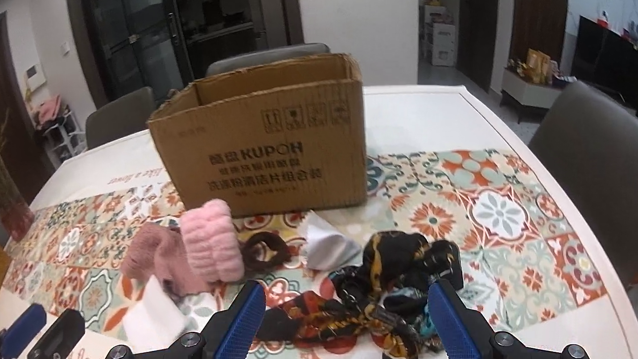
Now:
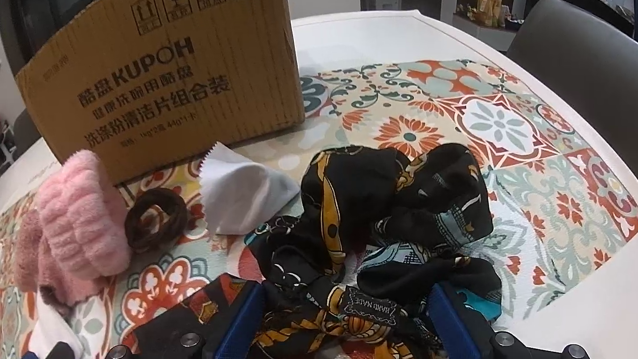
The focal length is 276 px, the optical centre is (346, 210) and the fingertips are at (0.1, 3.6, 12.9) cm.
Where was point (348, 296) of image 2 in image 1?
[375, 309]
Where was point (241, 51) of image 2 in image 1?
[333, 157]
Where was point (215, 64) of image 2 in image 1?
[315, 161]
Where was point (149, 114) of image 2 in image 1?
[263, 181]
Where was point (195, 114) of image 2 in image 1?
[296, 188]
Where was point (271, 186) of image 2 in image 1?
[346, 246]
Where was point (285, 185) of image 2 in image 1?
[352, 246]
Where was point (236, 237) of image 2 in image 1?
[319, 271]
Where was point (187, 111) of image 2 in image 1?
[291, 185]
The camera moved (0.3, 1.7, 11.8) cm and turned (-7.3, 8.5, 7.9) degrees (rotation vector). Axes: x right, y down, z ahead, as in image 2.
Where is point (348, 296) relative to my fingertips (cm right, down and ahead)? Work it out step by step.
In image 1: (375, 309)
Lens distortion: too large to triangulate
Depth by eye: about 10.0 cm
Right of the camera = (x - centre x) * depth / focal length = (348 - 346) * 10.0 / 276 = 0.1 cm
Down from the camera = (y - centre y) * depth / focal length = (296 - 210) * 10.0 / 276 = 3.1 cm
Offset = (right, down, depth) - fingertips = (0.1, 3.1, 10.0) - (0.1, 3.6, 12.9) = (0.0, -0.5, -2.9) cm
Between the fingers? maybe
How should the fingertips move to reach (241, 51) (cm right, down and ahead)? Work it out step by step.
In image 1: (333, 157)
Lens distortion: too large to triangulate
Depth by eye: about 14.4 cm
Right of the camera: about -6.6 cm
Down from the camera: about -10.0 cm
Offset = (right, down, depth) - fingertips = (-6.6, -10.0, 14.4) - (0.1, 3.6, 12.9) = (-6.7, -13.6, 1.5) cm
Between the fingers? no
